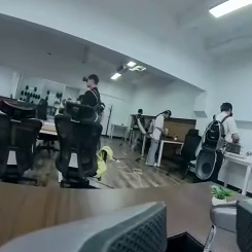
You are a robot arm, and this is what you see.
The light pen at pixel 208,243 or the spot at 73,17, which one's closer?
the light pen at pixel 208,243
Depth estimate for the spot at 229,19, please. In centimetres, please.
210.1 cm
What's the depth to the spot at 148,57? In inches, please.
111.9 in
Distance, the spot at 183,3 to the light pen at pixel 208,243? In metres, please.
3.496 m
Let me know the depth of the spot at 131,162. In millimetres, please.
4079 mm
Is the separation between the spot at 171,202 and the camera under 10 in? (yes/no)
no
